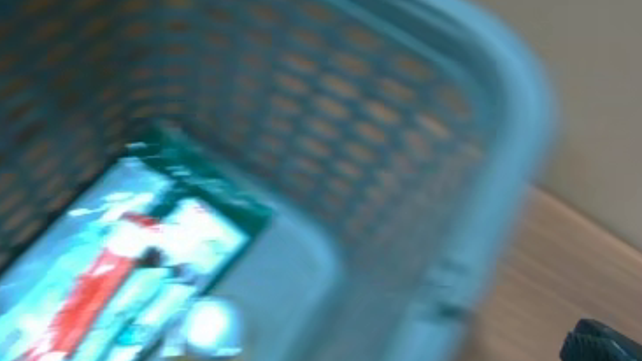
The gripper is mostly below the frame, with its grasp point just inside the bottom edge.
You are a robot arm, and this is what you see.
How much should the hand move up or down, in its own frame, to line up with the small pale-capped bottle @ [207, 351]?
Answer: down 0.172 m
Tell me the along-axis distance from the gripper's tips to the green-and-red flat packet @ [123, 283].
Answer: approximately 0.285 m
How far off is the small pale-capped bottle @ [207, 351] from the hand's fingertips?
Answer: approximately 0.246 m
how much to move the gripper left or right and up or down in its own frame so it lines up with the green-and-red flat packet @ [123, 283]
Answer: left 0.117 m; down 0.216 m
